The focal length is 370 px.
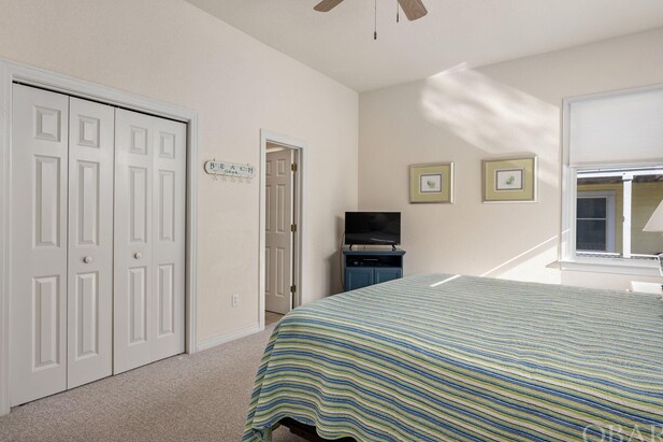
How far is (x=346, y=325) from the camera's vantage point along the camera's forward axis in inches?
62.7

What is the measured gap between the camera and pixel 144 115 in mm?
2903

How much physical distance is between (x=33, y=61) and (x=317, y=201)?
9.80ft

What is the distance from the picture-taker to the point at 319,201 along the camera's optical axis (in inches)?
184

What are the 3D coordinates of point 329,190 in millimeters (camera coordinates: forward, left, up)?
(4819, 29, 394)

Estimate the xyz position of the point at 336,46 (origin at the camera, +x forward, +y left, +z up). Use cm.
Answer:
(387, -6, 183)

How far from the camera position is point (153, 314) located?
2987mm

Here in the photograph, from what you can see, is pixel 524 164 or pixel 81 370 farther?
pixel 524 164

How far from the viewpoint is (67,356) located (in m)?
2.47

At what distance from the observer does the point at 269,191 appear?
463 cm

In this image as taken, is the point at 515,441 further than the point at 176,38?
No

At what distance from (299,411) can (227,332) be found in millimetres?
2108

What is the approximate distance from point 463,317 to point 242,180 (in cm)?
258

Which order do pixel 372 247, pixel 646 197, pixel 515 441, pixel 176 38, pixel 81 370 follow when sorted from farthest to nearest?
pixel 372 247 → pixel 646 197 → pixel 176 38 → pixel 81 370 → pixel 515 441

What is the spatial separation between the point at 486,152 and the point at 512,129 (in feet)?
1.16

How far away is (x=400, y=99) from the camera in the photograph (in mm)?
4933

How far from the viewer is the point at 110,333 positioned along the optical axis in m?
2.71

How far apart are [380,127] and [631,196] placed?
289cm

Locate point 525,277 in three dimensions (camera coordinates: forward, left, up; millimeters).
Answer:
(4085, -2147, -628)

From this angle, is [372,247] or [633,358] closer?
[633,358]

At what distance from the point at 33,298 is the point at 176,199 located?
1197 mm

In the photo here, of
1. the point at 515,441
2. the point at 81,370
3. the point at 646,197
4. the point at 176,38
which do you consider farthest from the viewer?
the point at 646,197

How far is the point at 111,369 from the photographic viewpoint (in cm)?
271
